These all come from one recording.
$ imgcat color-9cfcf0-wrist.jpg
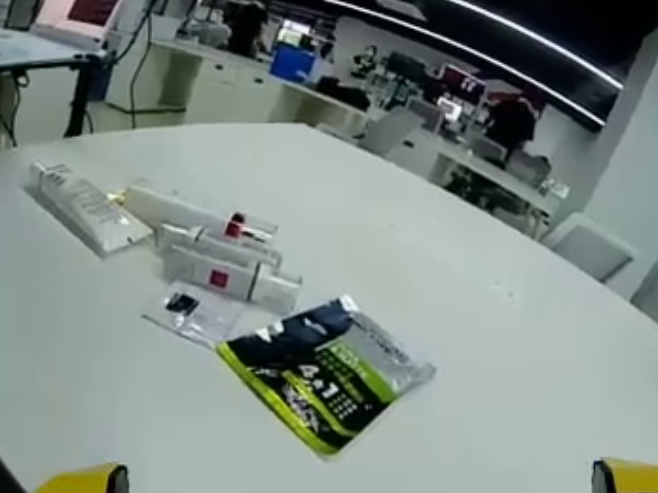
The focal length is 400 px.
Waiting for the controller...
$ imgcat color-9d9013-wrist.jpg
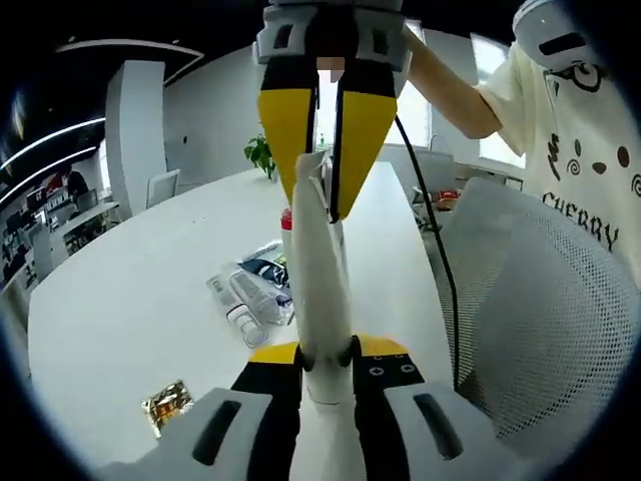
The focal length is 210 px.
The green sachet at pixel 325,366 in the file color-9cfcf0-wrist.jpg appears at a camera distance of 30 centimeters.
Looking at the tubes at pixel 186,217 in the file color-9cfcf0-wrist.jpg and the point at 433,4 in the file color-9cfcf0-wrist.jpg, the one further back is the point at 433,4 in the file color-9cfcf0-wrist.jpg.
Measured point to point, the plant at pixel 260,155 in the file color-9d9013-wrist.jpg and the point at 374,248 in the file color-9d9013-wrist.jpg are 87 centimeters apart.
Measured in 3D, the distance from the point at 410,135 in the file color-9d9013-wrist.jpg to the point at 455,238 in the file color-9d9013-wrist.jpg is 234 centimeters.
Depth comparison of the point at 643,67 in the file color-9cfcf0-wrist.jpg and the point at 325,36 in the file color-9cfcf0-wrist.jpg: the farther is the point at 325,36 in the file color-9cfcf0-wrist.jpg.
